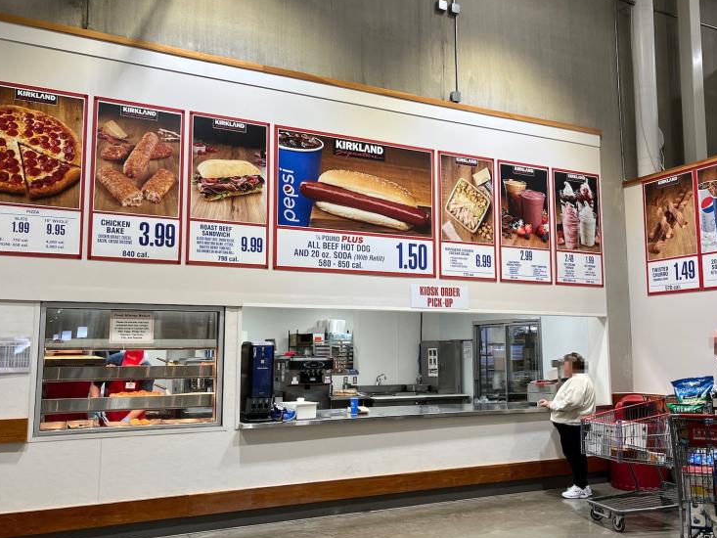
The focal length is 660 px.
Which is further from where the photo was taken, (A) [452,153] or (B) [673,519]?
(A) [452,153]

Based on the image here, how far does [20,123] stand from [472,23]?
16.0ft

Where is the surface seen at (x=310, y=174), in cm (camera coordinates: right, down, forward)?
(-46, -92, 647)

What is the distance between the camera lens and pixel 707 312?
23.6 feet

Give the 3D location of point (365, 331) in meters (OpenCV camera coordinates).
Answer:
(0.11, 0.99, 10.56)

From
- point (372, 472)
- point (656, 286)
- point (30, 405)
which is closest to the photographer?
point (30, 405)

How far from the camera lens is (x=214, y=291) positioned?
5.92 metres

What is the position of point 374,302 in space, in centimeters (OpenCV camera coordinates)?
(16, 34, 664)

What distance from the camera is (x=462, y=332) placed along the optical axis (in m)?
10.5

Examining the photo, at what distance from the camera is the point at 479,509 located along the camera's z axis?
6.42m

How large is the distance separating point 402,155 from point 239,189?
1.85 meters

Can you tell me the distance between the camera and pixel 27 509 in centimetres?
508

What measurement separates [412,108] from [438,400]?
457 cm

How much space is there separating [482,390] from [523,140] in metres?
4.17

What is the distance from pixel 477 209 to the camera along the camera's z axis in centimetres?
733

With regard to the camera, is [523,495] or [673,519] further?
[523,495]

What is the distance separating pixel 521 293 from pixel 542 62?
2900 millimetres

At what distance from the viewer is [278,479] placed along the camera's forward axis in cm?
595

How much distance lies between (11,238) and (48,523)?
7.27 feet

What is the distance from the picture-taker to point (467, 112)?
24.3 ft

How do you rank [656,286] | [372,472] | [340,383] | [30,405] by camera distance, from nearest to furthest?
[30,405] → [372,472] → [656,286] → [340,383]

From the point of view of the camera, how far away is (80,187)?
5.56 m

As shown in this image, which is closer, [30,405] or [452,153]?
[30,405]
